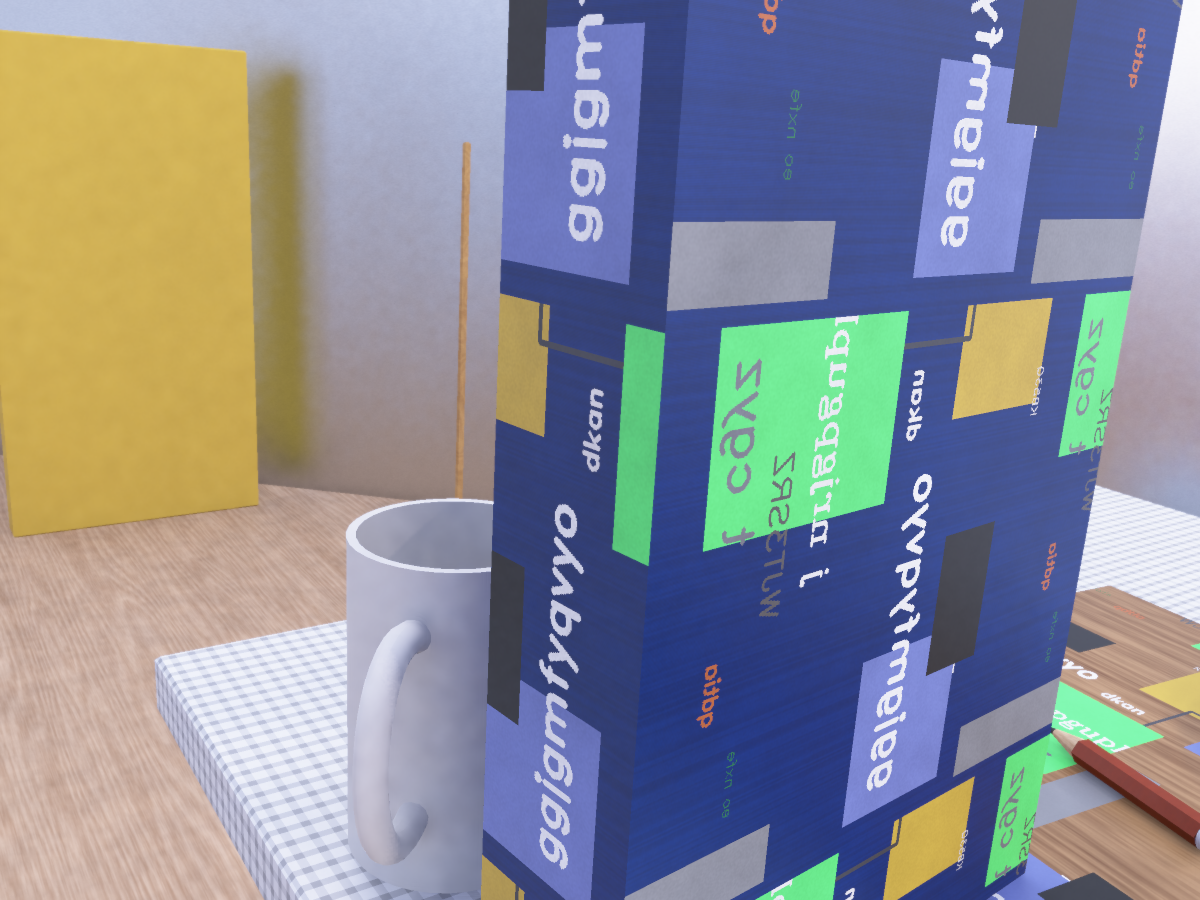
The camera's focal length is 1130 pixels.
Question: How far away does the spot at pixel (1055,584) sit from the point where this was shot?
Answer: Approximately 1.1ft

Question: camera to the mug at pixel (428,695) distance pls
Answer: Approximately 1.1ft

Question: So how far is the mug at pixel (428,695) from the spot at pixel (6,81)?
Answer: Approximately 8.0ft

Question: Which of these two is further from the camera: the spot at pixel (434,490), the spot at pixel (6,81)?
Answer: The spot at pixel (434,490)

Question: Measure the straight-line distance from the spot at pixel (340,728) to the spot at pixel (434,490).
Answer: Approximately 8.2ft

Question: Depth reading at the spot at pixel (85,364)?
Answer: Approximately 8.3ft

